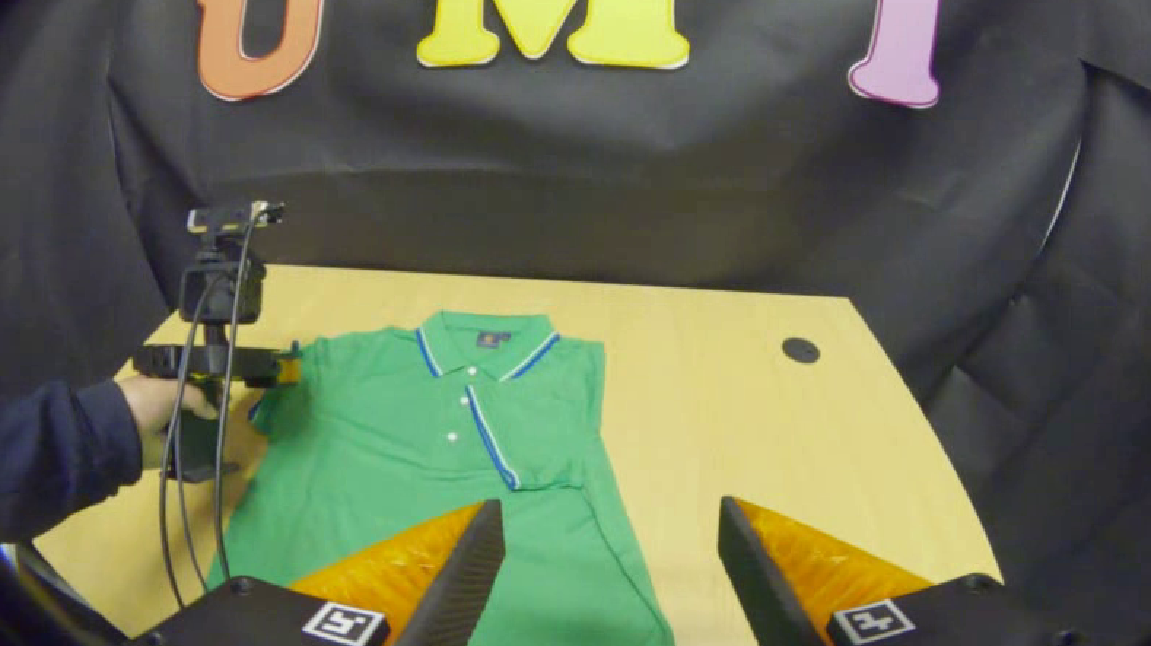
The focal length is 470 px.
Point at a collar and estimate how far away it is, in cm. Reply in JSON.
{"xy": [451, 328], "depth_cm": 58.8}
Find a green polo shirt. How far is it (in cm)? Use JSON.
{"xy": [438, 416], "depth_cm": 45.7}
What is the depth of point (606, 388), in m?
0.521
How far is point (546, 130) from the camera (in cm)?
57.0
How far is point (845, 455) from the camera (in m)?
0.432
